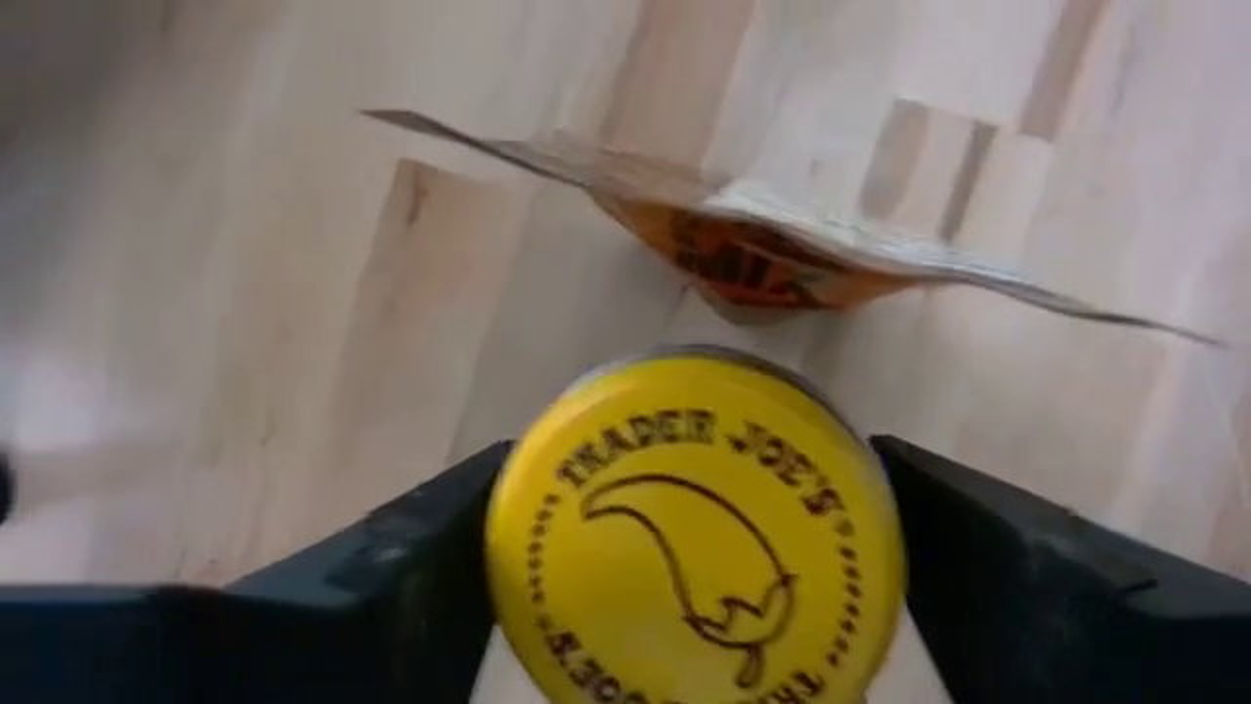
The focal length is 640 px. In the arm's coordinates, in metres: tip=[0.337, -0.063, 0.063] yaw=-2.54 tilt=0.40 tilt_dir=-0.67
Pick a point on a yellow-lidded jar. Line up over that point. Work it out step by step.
Yellow-lidded jar: at (694, 534)
Where the gripper would land: (688, 468)
Gap right in the image ≈ 0.002 m
Gap up in the image ≈ -0.002 m
Image right, in the arm's axes = (cos(yaw), sin(yaw)) = (cos(-2.54), sin(-2.54)) = (-0.824, -0.566)
Image up, in the arm's axes = (-sin(yaw), cos(yaw)) = (0.566, -0.824)
Move = gap right * image right + gap up * image up = 0.002 * (-0.824, -0.566) + (-0.002) * (0.566, -0.824) = (-0.003, 0.001) m
Target = tip + move = (0.337, -0.063) + (-0.003, 0.001) = (0.334, -0.062) m
Length of the move = sqrt((-0.003)^2 + 0.001^2) = 0.003 m
Lined up already (within 0.02 m)? 0.003 < 0.02, so yes
